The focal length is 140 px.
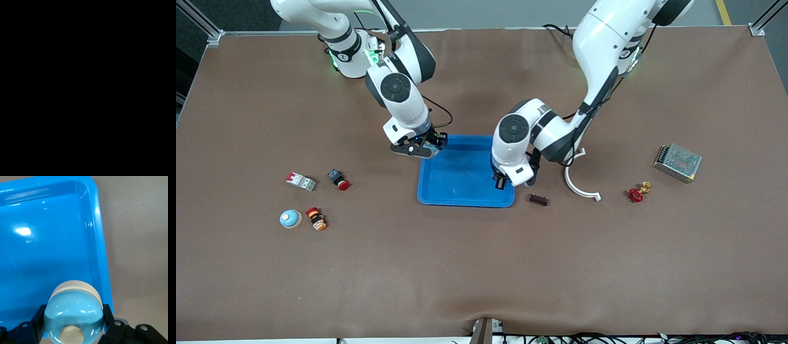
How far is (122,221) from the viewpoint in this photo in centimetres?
23.2

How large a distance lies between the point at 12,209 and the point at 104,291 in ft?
0.686

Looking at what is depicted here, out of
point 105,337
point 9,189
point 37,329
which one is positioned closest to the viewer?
point 105,337

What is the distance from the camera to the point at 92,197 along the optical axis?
0.196 meters

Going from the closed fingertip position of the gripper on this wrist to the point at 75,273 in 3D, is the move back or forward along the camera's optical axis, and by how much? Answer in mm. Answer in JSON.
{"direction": "forward", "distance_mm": 84}

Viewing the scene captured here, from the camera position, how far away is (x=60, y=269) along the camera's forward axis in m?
0.247

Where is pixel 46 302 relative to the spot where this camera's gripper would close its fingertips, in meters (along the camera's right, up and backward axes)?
(-0.061, -0.022, -0.096)

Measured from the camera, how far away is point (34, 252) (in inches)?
9.56

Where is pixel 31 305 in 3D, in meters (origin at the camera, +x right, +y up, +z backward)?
(-0.103, -0.089, -0.262)

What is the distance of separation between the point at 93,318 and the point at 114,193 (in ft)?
0.649

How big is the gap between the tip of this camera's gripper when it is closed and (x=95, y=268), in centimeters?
8.6

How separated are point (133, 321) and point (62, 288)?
0.197 meters

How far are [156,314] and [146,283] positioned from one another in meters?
0.068

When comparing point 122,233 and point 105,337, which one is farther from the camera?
point 122,233

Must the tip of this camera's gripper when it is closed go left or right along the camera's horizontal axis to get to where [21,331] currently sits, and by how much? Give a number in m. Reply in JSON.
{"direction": "left", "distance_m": 0.037}

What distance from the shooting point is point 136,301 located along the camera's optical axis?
0.840 feet

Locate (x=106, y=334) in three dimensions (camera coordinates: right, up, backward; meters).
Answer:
(0.015, -0.052, -0.093)

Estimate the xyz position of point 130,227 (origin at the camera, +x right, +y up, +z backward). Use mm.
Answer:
(80, 56, -233)

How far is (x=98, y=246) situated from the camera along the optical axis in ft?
0.681

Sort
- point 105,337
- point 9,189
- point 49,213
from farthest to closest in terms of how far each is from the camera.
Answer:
point 49,213, point 9,189, point 105,337

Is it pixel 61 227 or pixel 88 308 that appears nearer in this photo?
pixel 88 308

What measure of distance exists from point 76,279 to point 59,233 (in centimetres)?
8.8

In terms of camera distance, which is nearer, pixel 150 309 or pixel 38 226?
pixel 38 226

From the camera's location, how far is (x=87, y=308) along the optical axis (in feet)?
0.395

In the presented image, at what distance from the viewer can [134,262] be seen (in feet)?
0.798

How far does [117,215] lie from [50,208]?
0.376ft

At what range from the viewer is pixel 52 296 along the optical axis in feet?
0.451
